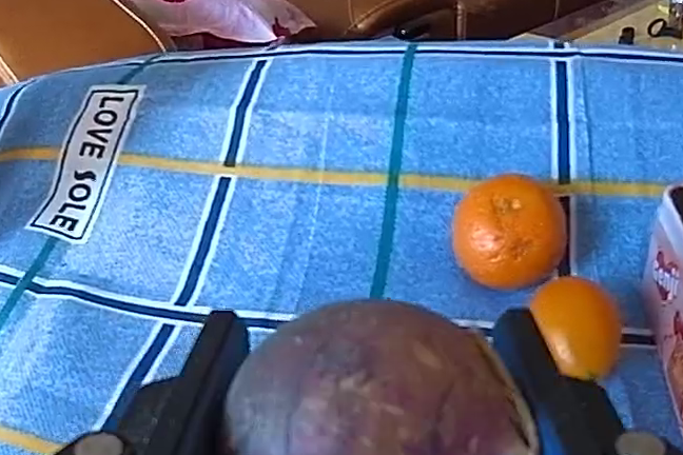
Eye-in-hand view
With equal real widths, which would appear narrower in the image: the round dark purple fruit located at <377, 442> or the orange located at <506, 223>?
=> the orange
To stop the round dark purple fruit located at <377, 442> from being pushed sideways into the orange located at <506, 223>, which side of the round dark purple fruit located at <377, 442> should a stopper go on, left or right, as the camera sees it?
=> right
